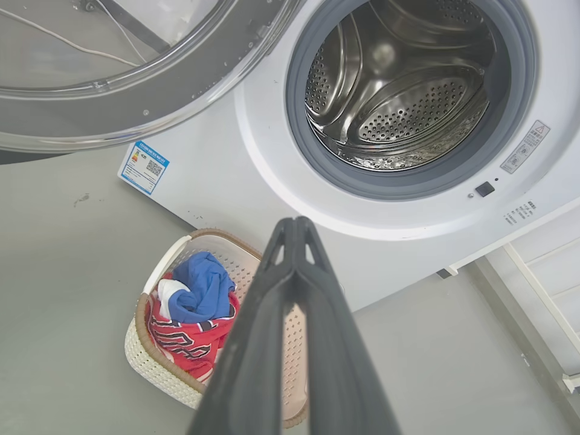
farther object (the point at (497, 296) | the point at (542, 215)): The point at (497, 296)
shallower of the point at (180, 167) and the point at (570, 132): The point at (570, 132)
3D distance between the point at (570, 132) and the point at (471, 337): 1087 millimeters
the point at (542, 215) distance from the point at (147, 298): 612 millimeters
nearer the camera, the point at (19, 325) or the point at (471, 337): The point at (19, 325)
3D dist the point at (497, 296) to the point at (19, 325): 1919 millimeters
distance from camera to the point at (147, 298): 382 millimeters
